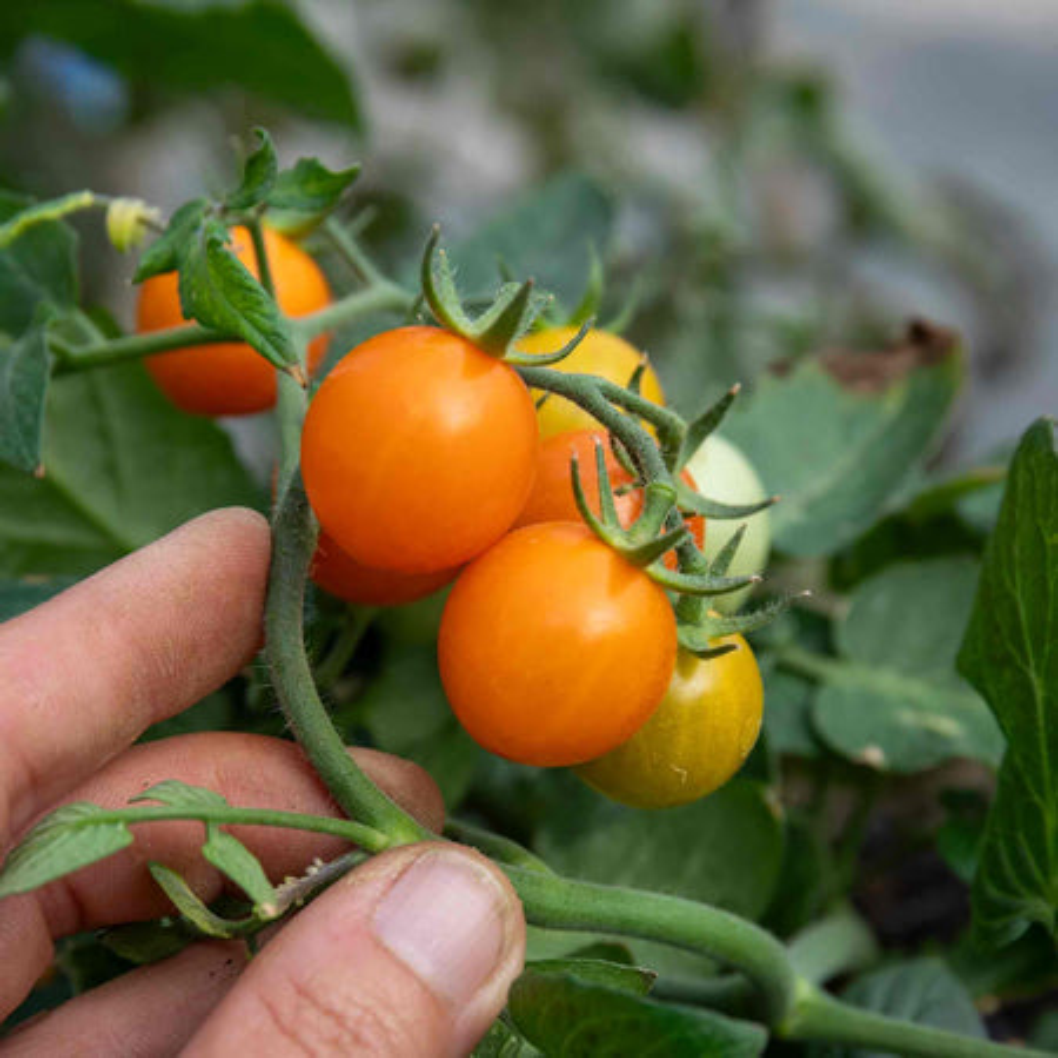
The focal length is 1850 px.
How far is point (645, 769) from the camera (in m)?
0.204
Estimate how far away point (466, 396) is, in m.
0.185
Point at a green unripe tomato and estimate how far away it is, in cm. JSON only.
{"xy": [687, 734], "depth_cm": 20.1}
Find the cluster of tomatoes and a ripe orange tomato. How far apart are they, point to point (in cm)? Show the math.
Cluster of tomatoes: at (497, 544), depth ≈ 19.4 cm
Ripe orange tomato: at (419, 450), depth ≈ 18.4 cm
Gap in the image plane ≈ 1.2 cm
Depth gap = 19.4 - 18.4 = 1.0 cm
Straight-line distance = sqrt(gap in the image plane^2 + depth gap^2) = sqrt(1.2^2 + 1.0^2) = 1.6 cm
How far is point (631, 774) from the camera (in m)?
0.205
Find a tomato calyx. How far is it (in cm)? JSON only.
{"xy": [490, 318], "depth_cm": 18.7}
